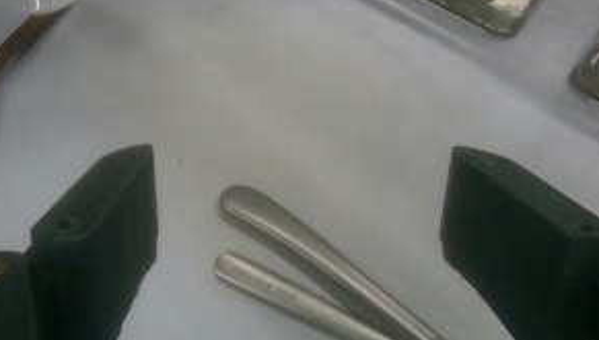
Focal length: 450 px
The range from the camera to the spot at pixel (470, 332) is 19.1 centimeters.
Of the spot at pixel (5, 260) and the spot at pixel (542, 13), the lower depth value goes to the spot at pixel (5, 260).
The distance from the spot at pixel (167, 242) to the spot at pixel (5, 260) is 14.0 centimeters.
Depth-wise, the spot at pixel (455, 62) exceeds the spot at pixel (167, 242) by 4.7 centimeters.
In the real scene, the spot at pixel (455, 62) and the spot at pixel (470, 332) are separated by 13.8 centimeters, point to point.
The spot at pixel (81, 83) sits 23.8 centimeters from the camera.
